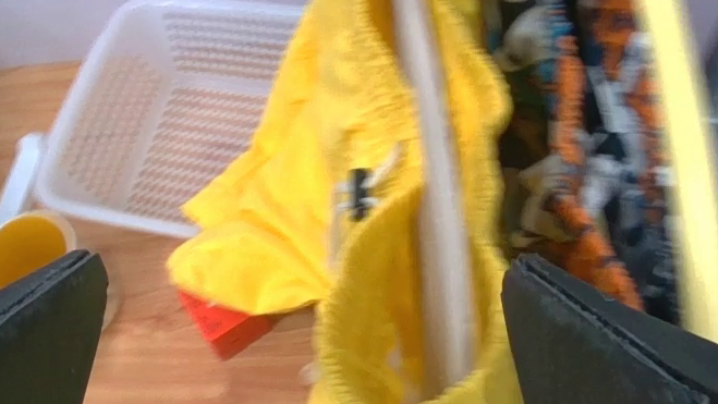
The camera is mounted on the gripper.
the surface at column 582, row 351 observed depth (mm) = 107
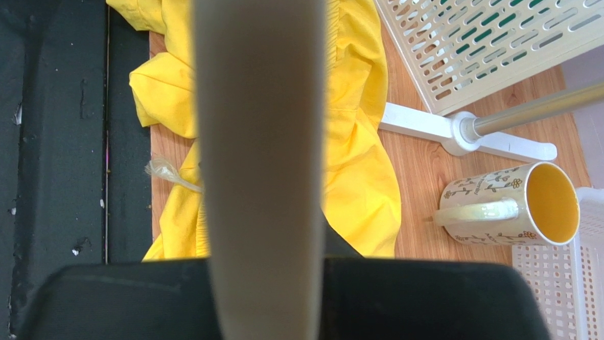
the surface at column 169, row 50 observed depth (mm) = 282
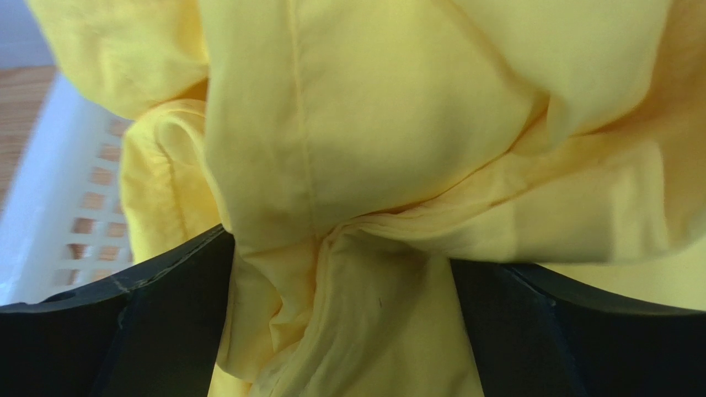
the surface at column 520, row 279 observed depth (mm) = 92
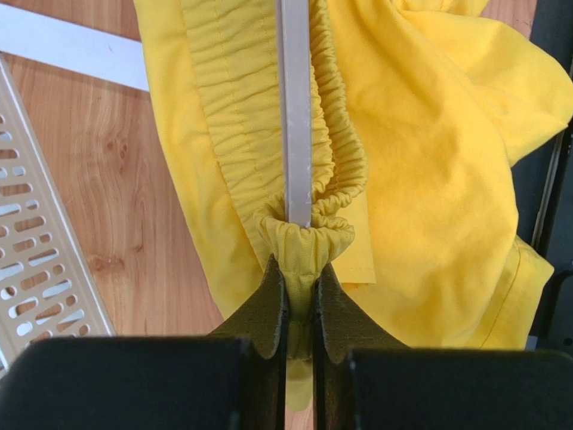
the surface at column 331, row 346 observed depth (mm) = 70
